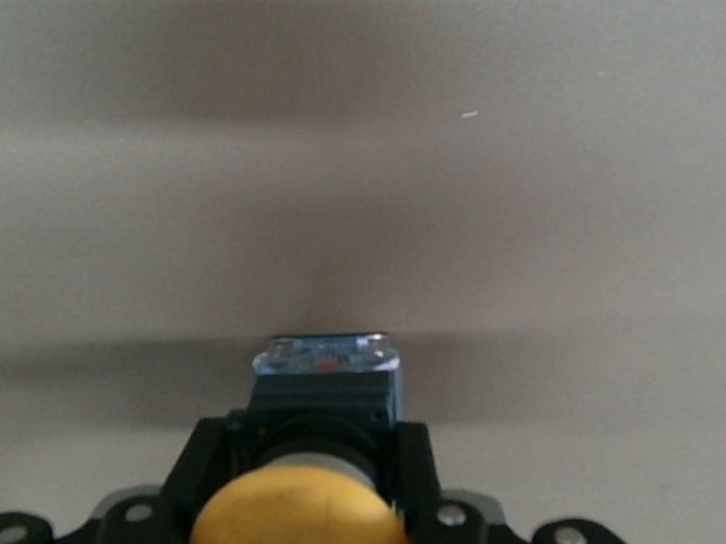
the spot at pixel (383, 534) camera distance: 11.5 centimetres.
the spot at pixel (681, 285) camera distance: 18.4 centimetres.
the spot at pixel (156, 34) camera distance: 15.2 centimetres.
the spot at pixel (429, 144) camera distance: 16.5 centimetres.
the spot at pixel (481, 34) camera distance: 15.5 centimetres.
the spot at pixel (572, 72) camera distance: 16.0 centimetres.
